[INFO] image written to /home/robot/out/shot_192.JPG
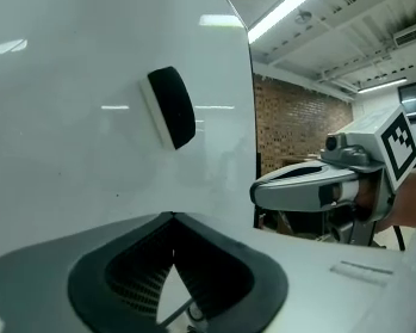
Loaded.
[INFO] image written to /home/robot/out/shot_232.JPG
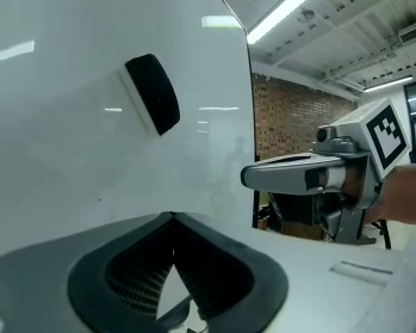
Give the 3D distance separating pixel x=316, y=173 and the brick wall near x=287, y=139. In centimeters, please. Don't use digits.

Three hundred thirty-three centimetres.

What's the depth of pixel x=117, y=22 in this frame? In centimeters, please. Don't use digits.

Nineteen centimetres.

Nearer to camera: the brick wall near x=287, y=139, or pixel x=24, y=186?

Pixel x=24, y=186.

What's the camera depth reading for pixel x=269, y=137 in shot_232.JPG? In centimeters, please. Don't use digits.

Three hundred one centimetres.

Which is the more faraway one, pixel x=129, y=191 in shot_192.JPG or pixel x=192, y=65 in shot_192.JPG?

Pixel x=192, y=65 in shot_192.JPG.

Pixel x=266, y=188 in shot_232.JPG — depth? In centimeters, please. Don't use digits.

Nineteen centimetres.

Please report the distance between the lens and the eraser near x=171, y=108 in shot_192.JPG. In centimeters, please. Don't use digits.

Twenty-three centimetres.

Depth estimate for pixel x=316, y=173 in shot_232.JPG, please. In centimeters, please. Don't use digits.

Eighteen centimetres.

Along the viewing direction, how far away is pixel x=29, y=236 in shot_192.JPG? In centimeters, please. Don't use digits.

Eleven centimetres.

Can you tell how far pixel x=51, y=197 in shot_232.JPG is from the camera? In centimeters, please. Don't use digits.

Fifteen centimetres.

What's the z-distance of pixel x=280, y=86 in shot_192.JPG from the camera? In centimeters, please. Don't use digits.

Three hundred sixteen centimetres.

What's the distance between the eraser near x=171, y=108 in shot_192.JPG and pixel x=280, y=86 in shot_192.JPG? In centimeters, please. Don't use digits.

Three hundred fifty-six centimetres.

